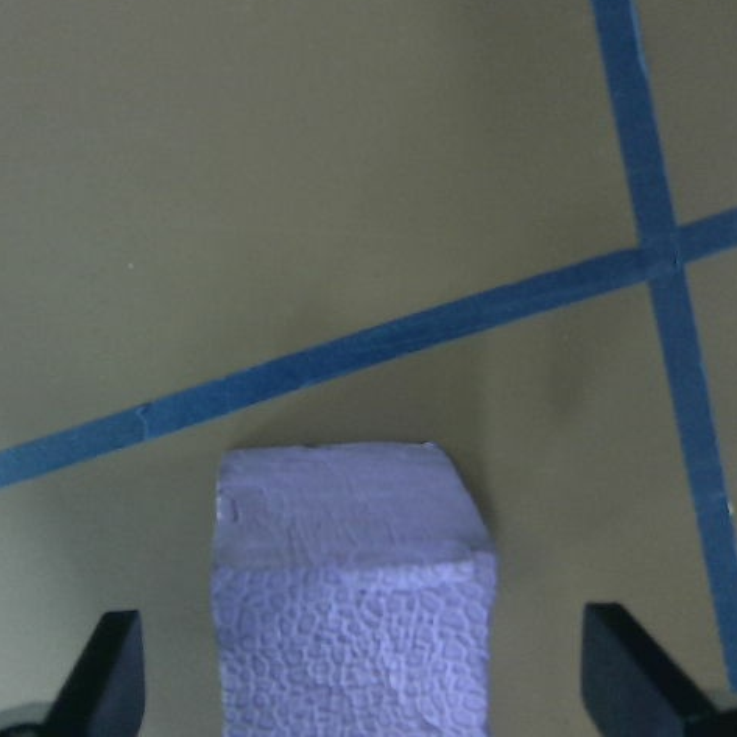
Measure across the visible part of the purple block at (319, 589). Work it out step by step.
Actual size ≈ 5.4 cm
Edge pixels: (211, 589), (496, 589)
Apparent size = 496 − 211 = 285 px
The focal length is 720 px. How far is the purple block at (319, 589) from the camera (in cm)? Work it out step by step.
Distance from the camera = focal length × actual size / apparent size = 720 × 5.4 / 285 = 13.6 cm
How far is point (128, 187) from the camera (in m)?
0.181
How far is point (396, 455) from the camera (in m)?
0.188
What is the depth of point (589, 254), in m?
0.187
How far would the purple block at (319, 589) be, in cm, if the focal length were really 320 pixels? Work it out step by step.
Distance from the camera = focal length × actual size / apparent size = 320 × 5.4 / 285 = 6.1 cm
